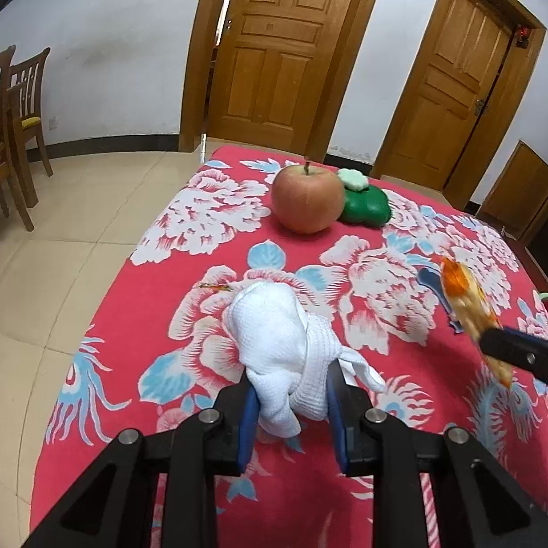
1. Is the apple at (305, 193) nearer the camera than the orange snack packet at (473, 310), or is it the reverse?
orange snack packet
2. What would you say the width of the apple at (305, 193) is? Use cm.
6.6
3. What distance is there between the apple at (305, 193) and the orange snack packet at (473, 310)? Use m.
0.156
